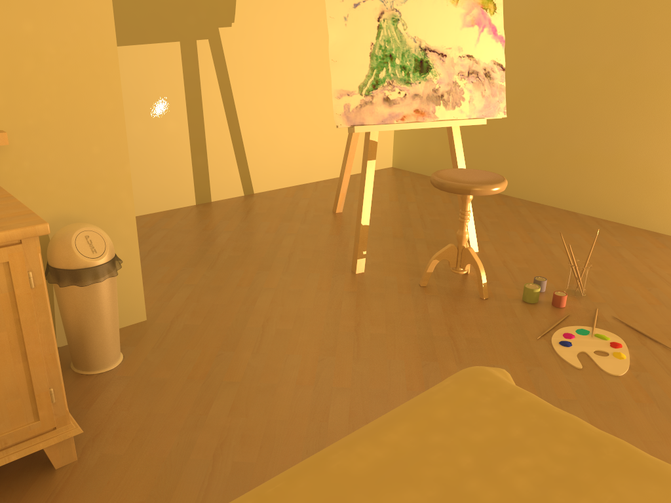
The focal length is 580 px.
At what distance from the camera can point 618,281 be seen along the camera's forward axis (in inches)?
117

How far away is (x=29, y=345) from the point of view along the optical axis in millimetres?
1477

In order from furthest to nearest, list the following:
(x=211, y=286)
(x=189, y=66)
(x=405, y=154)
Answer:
(x=405, y=154), (x=189, y=66), (x=211, y=286)

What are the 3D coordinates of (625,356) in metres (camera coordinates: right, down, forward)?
(1.13, 0.41, 2.26)

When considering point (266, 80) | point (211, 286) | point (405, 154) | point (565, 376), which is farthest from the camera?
point (405, 154)

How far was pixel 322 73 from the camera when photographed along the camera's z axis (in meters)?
4.48

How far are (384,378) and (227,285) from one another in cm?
105

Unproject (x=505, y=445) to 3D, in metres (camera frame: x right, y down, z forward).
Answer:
(0.33, 0.38, 1.13)

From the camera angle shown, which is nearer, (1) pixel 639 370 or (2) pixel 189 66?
(1) pixel 639 370

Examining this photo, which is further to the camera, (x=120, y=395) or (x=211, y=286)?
(x=211, y=286)

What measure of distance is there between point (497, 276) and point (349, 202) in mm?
1494

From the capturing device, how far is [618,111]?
12.2ft

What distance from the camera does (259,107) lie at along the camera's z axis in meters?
4.19

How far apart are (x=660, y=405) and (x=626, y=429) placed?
226 millimetres

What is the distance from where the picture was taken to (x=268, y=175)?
442 centimetres

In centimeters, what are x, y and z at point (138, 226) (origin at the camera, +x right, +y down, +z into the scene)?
(-122, -15, 360)

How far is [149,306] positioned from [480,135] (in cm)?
299

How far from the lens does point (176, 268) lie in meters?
3.00

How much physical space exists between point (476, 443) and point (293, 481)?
1.20ft

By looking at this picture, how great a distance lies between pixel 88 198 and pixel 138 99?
5.38 feet

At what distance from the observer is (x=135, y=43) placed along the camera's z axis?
3.48m

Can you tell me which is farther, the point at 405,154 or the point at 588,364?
the point at 405,154

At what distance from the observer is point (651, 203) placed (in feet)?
12.1
